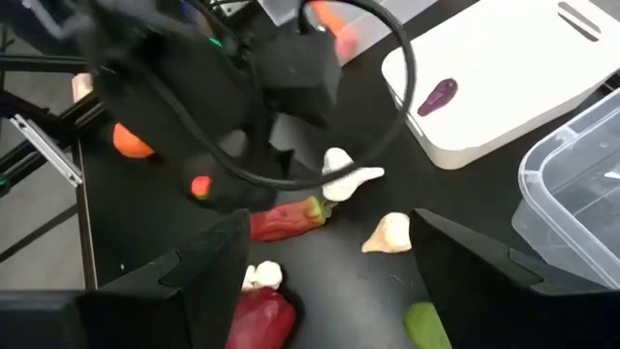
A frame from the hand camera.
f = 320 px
1. Okay, the spot at x=201, y=76 versus the spot at x=528, y=198: which one's closer to the camera?
The spot at x=201, y=76.
2. For this image, determine the depth of the spot at x=290, y=267.
About 399 mm.
3. How far is the spot at x=125, y=269 from the spot at x=201, y=76?
About 457 mm.
4. Let me know whether the spot at x=588, y=206 is farther from the camera than 700 mm. Reply YES or NO.
NO.
5. Distance from camera: which is greater, the spot at x=511, y=88 or the spot at x=125, y=269?
The spot at x=125, y=269.
6. Under 200 mm from the camera, the spot at x=335, y=301? Reply YES or NO.
NO.
